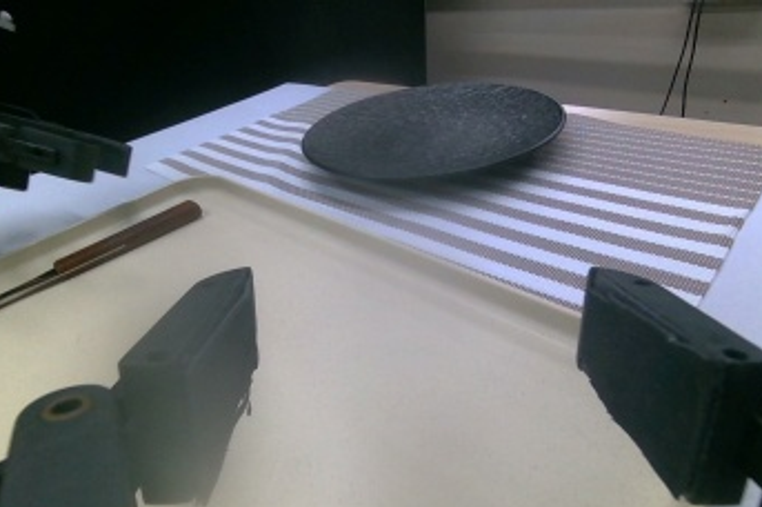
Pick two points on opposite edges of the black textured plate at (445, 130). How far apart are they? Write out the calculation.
Actual span ≈ 20.0 cm
Opposite edges: (302, 143), (565, 119)
Span in pixels = √((565 - 302)² + (143 - 119)²) = 264 px
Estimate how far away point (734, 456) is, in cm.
6.5
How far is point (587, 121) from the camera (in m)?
0.43
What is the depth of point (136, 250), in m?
0.32
